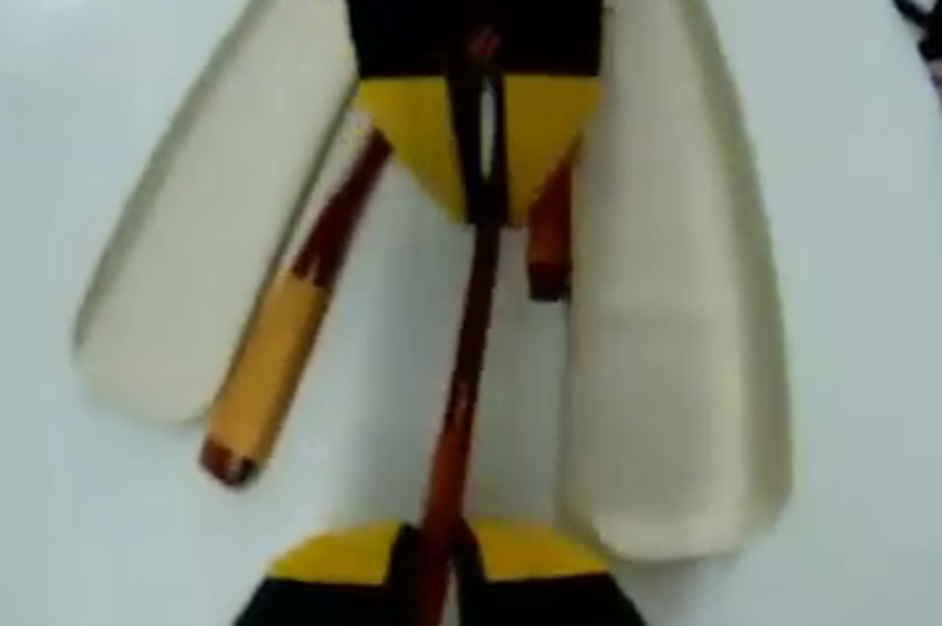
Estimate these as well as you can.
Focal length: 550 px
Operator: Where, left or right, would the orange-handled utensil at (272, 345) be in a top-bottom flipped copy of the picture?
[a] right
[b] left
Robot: b
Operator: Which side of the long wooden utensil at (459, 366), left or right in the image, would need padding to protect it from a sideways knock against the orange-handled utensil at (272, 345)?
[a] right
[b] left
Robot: b
